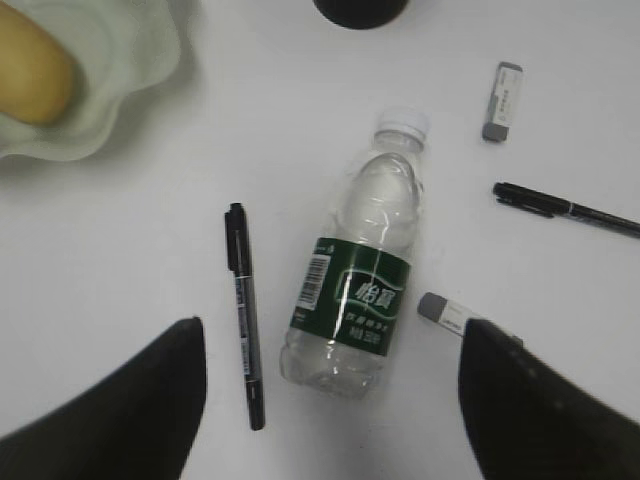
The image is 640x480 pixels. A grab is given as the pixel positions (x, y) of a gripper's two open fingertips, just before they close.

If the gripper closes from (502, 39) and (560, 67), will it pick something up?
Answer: No

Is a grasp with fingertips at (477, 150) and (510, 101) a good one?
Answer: No

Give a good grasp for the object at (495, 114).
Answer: [[472, 96], [526, 110]]

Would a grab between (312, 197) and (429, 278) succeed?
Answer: Yes

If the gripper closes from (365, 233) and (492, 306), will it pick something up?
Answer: No

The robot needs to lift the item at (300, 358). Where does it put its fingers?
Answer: [[304, 223], [427, 262]]

